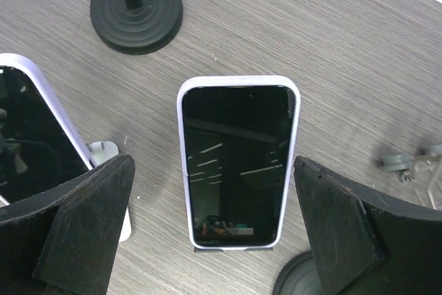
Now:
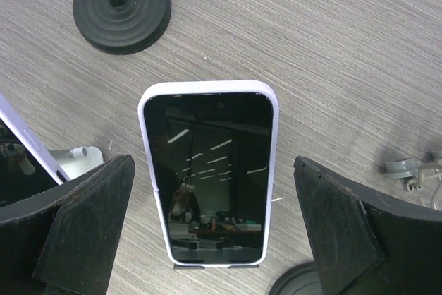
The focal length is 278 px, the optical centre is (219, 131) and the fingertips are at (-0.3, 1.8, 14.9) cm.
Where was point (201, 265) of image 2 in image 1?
[220, 248]
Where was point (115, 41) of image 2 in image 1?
[130, 41]
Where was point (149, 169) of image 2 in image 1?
[182, 156]
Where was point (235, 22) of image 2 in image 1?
[243, 26]
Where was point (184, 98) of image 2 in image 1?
[219, 90]
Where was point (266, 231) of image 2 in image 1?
[281, 214]
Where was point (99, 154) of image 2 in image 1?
[115, 148]
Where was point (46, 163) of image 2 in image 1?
[82, 151]
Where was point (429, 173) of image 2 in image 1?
[422, 166]
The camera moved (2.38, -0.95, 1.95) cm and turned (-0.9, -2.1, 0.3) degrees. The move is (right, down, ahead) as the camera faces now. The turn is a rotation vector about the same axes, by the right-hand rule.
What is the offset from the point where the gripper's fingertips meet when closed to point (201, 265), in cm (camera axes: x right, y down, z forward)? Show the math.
Match in image 1: (220, 248)
Lens distortion: small
With the camera's turn undone = (220, 248) rotated by (0.9, 2.1, -0.3) degrees = (231, 243)
Disparity in x = 231 - 201 = 30 px
Pixels from centre = 231 - 219 = 12 px
Depth = (focal length · move right - pixels from centre · move ahead) / disparity = (278 · 2.38 - 12 · 1.95) / 30 = (661.64 - 23.4) / 30 = 638.24 / 30 = 21.3 cm
Right of the camera = (x - centre x) · depth / focal length = (201 - 219) · 21.3 / 278 = -1.4 cm
Down from the camera = (y - centre y) · depth / focal length = (265 - 131) · 21.3 / 278 = 10.3 cm
From the fingertips = (right, down, depth) - fingertips = (-1.4, 10.3, 21.3) - (-0.3, 1.8, 14.9) = (-1.1, 8.5, 6.4) cm
Between the fingers? no
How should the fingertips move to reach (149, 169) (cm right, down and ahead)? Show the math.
Match in image 1: (182, 156)
Lens distortion: small
With the camera's turn undone = (182, 156) rotated by (0.9, 2.1, -0.3) degrees = (192, 152)
Disparity in x = 192 - 149 = 43 px
Pixels from centre = 192 - 219 = -27 px
Depth = (focal length · move right - pixels from centre · move ahead) / disparity = (278 · 2.38 - (-27) · 1.95) / 43 = (661.64 - (-52.65)) / 43 = 714.29 / 43 = 16.6 cm
Right of the camera = (x - centre x) · depth / focal length = (149 - 219) · 16.6 / 278 = -4.2 cm
Down from the camera = (y - centre y) · depth / focal length = (169 - 131) · 16.6 / 278 = 2.3 cm
From the fingertips = (right, down, depth) - fingertips = (-4.2, 2.3, 16.6) - (-0.3, 1.8, 14.9) = (-3.9, 0.5, 1.7) cm
Between the fingers? maybe
